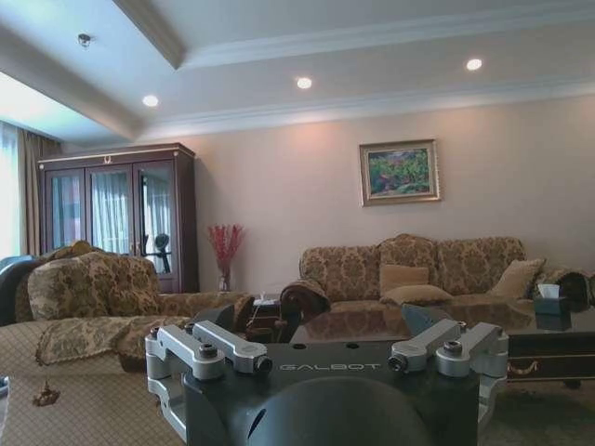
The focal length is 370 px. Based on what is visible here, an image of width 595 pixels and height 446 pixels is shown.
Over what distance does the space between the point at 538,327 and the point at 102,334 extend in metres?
1.852

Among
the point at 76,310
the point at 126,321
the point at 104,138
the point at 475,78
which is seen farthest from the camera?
the point at 104,138

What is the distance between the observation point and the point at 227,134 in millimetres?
3983

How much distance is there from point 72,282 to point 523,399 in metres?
2.468

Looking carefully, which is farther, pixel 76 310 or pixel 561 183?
pixel 561 183

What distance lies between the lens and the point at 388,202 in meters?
3.717

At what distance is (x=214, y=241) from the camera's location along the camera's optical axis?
367.8cm

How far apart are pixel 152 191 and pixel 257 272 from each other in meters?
1.327

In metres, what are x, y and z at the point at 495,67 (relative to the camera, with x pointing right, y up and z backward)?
(1.797, 1.471, -3.325)

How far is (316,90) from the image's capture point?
361.5 cm

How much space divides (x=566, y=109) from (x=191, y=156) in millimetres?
3824

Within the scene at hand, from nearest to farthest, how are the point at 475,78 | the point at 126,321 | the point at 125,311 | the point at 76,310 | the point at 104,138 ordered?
the point at 126,321 → the point at 76,310 → the point at 125,311 → the point at 475,78 → the point at 104,138

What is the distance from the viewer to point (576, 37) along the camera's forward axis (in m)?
2.912

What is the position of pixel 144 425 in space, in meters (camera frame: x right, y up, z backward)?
(-0.639, -0.818, -1.504)

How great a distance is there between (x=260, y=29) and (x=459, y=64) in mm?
1794

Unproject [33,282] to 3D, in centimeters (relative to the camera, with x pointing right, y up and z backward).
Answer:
(-118.0, -24.1, -161.1)

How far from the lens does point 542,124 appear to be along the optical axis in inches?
142.02

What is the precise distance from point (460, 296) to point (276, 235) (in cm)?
183.2

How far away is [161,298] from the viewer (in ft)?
8.046

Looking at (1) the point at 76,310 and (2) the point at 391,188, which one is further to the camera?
(2) the point at 391,188

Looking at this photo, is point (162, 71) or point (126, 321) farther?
point (162, 71)

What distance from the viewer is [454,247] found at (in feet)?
11.000

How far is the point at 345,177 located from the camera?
12.453 feet
